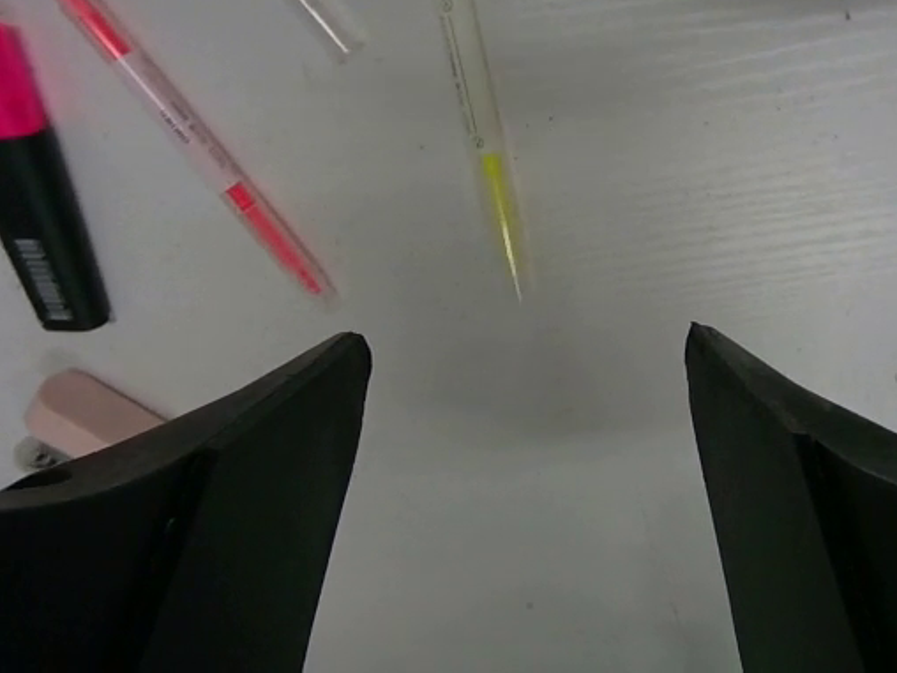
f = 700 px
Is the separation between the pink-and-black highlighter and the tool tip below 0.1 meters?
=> no
